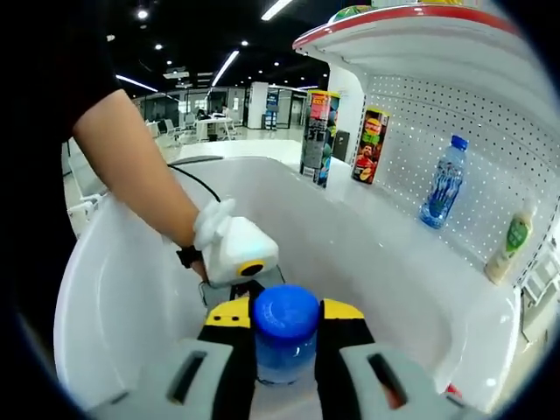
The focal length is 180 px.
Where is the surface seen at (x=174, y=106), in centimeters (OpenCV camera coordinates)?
(-445.4, -407.7, 534.0)

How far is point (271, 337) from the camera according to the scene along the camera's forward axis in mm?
79

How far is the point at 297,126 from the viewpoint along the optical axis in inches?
248.85

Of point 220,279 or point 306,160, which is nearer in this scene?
point 220,279

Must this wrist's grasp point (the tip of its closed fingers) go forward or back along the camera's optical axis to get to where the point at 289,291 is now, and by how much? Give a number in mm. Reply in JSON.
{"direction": "back", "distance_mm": 27}

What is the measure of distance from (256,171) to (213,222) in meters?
0.21

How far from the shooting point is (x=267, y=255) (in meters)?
0.16

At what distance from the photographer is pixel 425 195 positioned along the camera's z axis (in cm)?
40.6

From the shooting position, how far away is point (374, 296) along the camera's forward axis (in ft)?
0.52

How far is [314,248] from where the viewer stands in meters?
0.25

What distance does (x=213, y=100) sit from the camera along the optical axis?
18.712ft

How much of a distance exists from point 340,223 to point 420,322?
5.54 inches

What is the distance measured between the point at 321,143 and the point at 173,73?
6.84m

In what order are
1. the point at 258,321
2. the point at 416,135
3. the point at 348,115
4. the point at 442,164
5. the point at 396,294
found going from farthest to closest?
the point at 348,115 > the point at 416,135 > the point at 442,164 > the point at 396,294 > the point at 258,321

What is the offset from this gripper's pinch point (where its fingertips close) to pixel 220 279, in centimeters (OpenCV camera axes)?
(-7.7, 1.2, 3.4)

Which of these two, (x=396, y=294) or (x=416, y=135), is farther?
(x=416, y=135)

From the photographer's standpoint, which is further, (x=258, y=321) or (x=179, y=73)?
(x=179, y=73)

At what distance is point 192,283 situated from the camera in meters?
0.33

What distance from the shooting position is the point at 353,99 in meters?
2.54

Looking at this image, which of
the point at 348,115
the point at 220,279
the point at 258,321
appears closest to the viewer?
the point at 258,321

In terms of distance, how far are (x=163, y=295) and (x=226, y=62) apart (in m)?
5.71

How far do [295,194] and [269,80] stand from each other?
6.95 m

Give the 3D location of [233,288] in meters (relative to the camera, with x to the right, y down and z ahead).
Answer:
(-0.061, 0.085, 0.184)

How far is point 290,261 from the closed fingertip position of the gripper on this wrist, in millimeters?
172

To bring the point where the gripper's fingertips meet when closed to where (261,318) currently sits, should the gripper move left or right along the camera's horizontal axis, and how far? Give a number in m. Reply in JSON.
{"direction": "left", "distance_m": 0.026}

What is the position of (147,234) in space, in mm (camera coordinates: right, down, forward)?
(-274, 46, 280)
